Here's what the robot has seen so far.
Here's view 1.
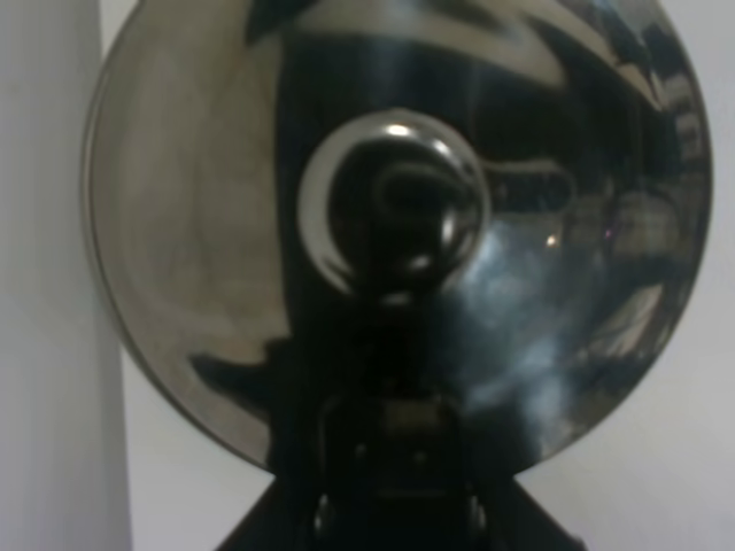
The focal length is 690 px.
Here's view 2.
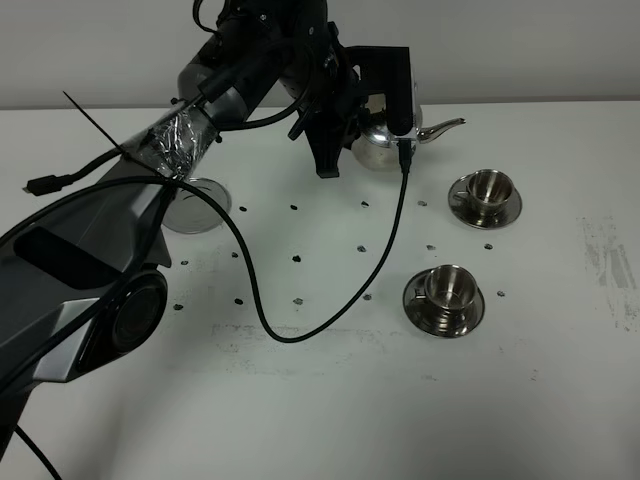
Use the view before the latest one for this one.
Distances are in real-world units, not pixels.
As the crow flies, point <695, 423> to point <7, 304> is twenty-eight centimetres.
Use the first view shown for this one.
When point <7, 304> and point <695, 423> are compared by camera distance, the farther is point <7, 304>.
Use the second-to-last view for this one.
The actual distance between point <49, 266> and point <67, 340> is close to four centimetres.
